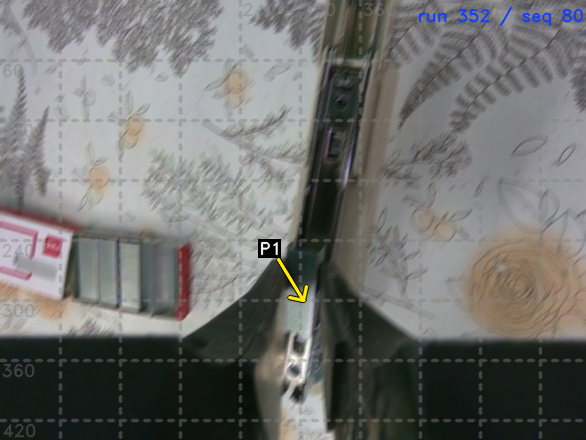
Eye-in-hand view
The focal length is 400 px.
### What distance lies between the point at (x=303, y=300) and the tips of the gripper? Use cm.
Around 1.2 cm

